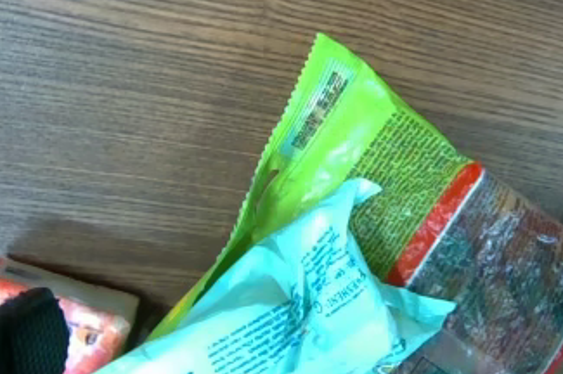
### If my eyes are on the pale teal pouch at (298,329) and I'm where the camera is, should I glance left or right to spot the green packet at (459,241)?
right

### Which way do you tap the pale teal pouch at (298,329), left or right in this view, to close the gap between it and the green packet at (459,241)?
right

